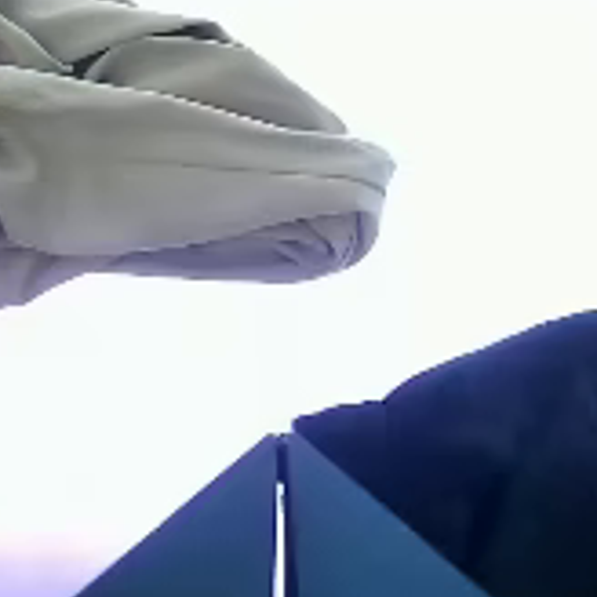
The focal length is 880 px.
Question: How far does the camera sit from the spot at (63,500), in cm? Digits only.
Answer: 44.0

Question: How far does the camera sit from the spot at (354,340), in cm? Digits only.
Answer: 48.0

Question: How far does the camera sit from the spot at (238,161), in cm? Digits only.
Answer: 44.9

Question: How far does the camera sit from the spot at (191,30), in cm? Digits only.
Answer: 48.3

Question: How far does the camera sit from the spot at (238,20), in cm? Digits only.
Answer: 53.5

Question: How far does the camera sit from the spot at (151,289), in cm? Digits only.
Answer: 48.0

